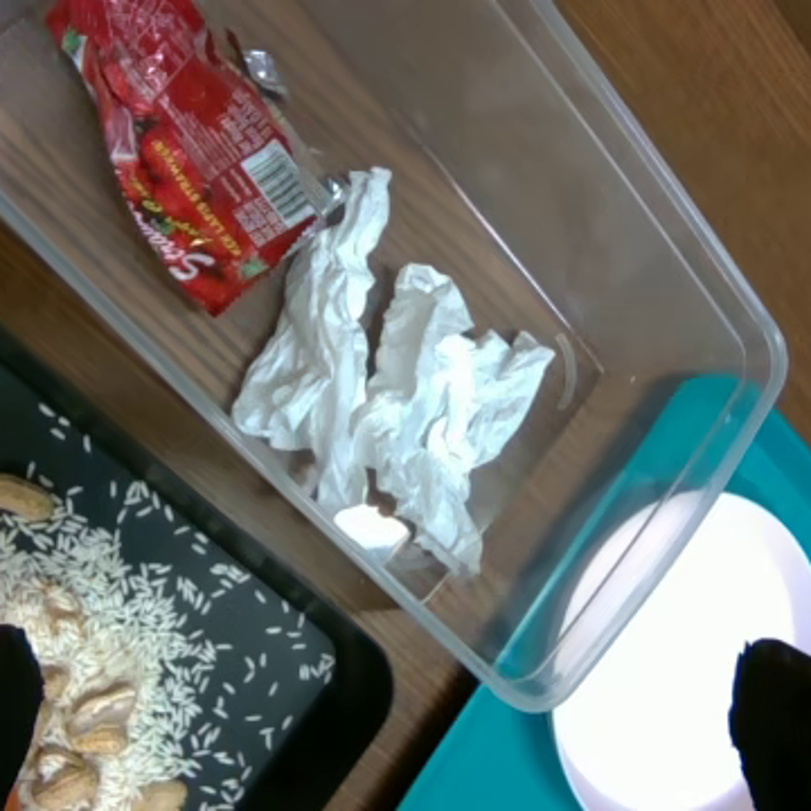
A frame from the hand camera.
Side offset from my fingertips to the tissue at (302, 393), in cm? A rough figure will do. My estimate is 3 cm to the left.
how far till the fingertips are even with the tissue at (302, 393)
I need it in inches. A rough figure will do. The tissue at (302, 393): 8 in.
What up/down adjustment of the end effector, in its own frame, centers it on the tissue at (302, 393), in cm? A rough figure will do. The up/down offset of the tissue at (302, 393) from the tool axis, in the gripper's frame, is 5 cm down.
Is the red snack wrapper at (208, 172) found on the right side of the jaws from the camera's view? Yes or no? no
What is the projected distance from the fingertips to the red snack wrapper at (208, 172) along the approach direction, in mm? The red snack wrapper at (208, 172) is 221 mm ahead.
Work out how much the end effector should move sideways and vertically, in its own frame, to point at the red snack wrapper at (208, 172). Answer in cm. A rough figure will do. Aligning the claw with the red snack wrapper at (208, 172) in the end effector's frame takes 7 cm to the left and 3 cm up.
